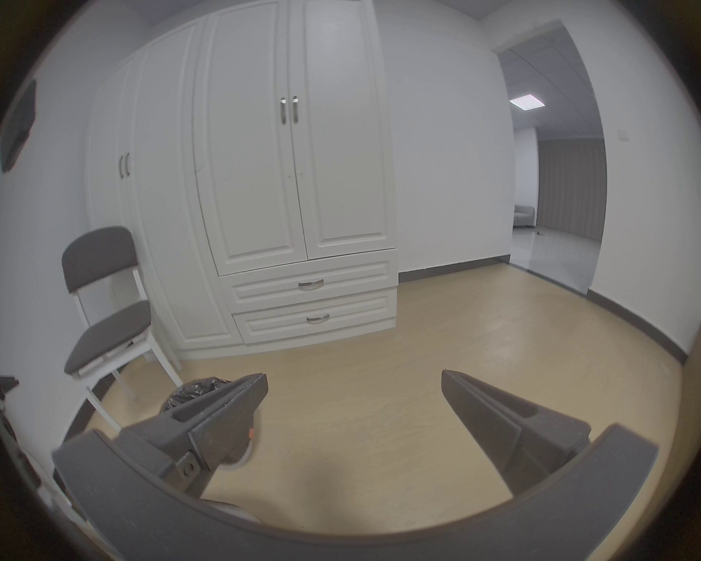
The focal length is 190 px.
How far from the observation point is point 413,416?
1.777 feet

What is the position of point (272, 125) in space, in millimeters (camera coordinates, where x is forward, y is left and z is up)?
(554, 290, 583)

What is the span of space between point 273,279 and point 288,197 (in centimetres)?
33.8

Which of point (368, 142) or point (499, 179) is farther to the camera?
point (499, 179)

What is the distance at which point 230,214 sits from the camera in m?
0.643

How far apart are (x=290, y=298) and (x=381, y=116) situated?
86.2 cm

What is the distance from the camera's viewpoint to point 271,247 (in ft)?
2.382

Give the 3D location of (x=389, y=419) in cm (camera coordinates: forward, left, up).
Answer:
(54.3, -13.3, -46.6)

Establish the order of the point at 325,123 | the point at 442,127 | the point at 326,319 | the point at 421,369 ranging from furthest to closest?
the point at 442,127
the point at 326,319
the point at 421,369
the point at 325,123

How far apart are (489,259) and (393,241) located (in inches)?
60.24

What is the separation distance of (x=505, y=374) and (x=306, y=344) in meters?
0.942

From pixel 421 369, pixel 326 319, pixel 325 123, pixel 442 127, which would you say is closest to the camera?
pixel 325 123

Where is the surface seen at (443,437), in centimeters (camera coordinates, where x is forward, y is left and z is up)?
(45.0, -29.1, -48.8)

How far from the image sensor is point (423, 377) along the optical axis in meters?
0.687

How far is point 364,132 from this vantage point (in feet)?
2.066

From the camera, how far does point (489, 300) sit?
1135 mm

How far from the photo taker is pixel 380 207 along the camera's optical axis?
2.485 feet

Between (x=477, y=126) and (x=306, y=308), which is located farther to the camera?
(x=477, y=126)

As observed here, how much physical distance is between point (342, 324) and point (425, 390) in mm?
482

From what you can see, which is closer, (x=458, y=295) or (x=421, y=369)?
(x=421, y=369)

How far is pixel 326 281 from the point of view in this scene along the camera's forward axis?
812 mm

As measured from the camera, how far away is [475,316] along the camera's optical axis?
100.6cm

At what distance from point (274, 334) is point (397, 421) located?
0.661 m
